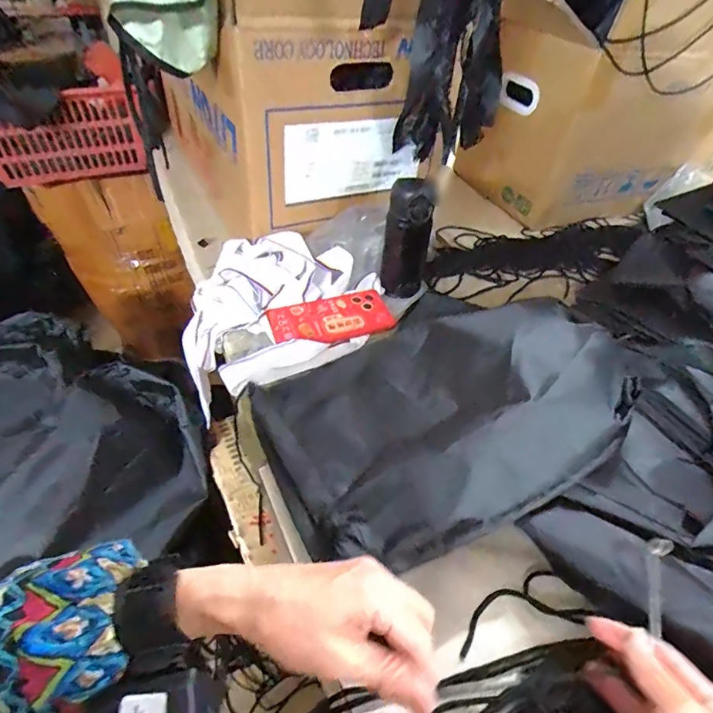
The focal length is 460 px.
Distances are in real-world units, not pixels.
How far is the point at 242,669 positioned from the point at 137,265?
0.911 meters

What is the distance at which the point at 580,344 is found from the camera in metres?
0.487

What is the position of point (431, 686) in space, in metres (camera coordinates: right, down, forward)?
(0.041, 0.182, 0.253)

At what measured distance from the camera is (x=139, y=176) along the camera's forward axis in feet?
3.302

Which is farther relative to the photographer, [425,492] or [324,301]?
[324,301]

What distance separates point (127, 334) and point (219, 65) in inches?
35.87

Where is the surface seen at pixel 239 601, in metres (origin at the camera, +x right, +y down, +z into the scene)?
(-0.066, 0.138, 0.259)

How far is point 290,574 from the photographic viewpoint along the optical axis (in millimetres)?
273

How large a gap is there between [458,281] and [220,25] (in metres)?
0.444

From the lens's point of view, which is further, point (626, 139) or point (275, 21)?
point (626, 139)

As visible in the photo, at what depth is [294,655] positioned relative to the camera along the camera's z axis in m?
0.245

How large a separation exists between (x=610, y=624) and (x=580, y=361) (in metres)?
0.239

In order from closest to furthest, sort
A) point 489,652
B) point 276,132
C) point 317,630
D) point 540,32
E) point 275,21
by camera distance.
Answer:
point 317,630 < point 489,652 < point 275,21 < point 276,132 < point 540,32

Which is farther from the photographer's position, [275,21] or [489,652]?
[275,21]

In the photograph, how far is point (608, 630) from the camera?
1.016 ft

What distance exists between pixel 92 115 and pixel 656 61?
942 mm

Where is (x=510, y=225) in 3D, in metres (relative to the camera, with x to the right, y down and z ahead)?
(0.306, -0.261, 0.909)

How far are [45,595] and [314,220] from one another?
523 mm

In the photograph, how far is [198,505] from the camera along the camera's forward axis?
735mm

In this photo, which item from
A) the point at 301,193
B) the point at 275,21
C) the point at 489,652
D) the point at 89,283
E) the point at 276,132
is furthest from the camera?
the point at 89,283

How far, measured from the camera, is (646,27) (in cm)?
59.8

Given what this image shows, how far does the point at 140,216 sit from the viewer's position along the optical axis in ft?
3.496

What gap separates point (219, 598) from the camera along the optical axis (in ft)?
0.851
